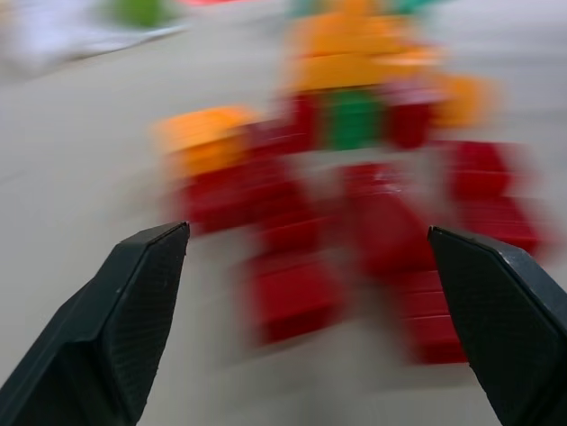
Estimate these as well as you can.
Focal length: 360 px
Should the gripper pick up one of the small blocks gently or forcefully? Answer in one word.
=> Gently
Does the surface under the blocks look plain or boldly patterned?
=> It looks like a plain, pale greyish surface with no bold pattern.
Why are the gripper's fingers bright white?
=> They aren't white; the gripper's fingers are dark, nearly black.
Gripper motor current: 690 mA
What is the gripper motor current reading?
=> The gripper motor current reads 690 mA.
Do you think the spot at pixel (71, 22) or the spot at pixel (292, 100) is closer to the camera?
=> spot at pixel (292, 100)
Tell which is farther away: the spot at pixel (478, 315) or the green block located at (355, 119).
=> green block located at (355, 119)
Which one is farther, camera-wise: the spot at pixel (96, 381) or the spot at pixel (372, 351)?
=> spot at pixel (372, 351)
